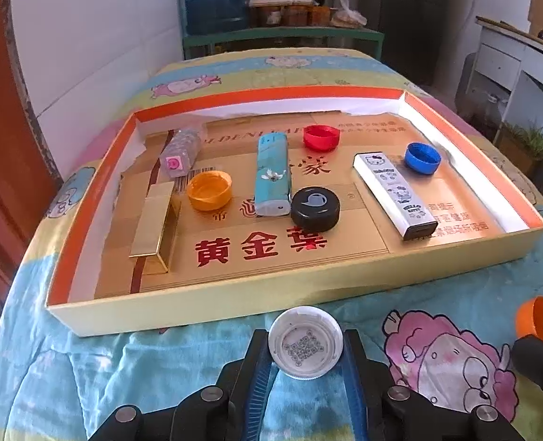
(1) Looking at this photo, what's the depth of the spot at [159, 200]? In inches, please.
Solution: Depth: 6.9 in.
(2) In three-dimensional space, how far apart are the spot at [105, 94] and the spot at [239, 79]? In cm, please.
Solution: That's roughly 21.5 cm.
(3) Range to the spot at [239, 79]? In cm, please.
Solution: It's about 42.9 cm away.
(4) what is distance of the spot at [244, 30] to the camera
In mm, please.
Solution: Depth: 981 mm.
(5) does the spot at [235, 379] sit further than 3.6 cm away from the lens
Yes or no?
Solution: yes
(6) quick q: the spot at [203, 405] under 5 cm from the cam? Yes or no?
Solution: no
